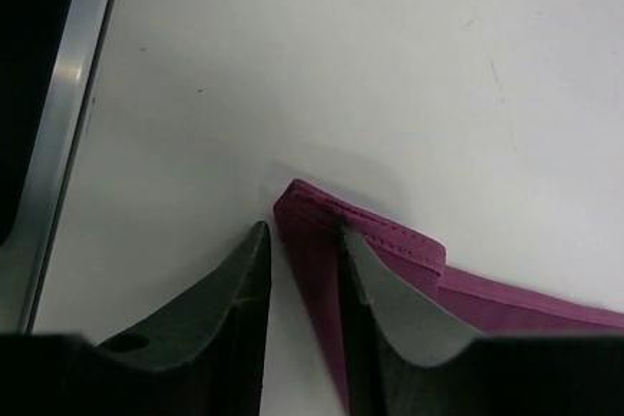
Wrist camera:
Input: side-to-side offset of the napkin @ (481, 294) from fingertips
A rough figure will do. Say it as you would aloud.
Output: Right by seven centimetres
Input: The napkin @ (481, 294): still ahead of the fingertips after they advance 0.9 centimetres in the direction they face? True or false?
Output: True
